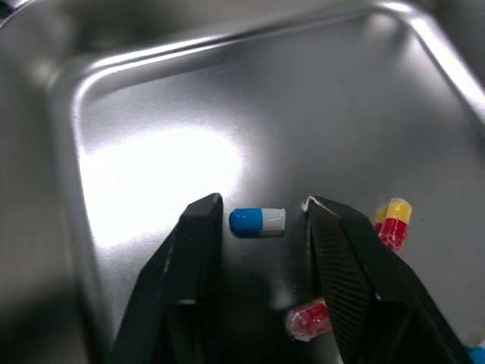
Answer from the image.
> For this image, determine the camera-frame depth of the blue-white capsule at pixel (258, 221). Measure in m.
0.098
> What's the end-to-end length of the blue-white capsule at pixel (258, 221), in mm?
19
